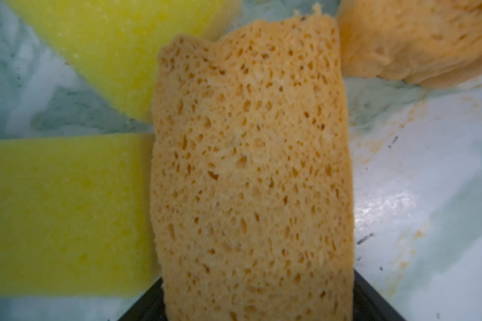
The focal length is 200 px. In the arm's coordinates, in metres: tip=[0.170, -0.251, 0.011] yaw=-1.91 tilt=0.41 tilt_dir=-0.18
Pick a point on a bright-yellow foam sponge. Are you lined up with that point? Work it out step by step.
Bright-yellow foam sponge: at (62, 236)
Going straight down, the gripper lands at: (258, 265)
Offset right in the picture ≈ -0.086 m
Offset up in the picture ≈ 0.019 m
Picture right, in the arm's axes = (cos(yaw), sin(yaw)) = (cos(-1.91), sin(-1.91)) = (-0.333, -0.943)
Picture up, in the arm's axes = (-sin(yaw), cos(yaw)) = (0.943, -0.333)
Move = offset right * picture right + offset up * picture up = -0.086 * (-0.333, -0.943) + 0.019 * (0.943, -0.333) = (0.047, 0.075) m
New position = tip + move = (0.170, -0.251) + (0.047, 0.075) = (0.217, -0.176) m
Length of the move = sqrt(0.047^2 + 0.075^2) = 0.089 m
Lined up (within 0.02 m)? 0.089 >= 0.02, so no
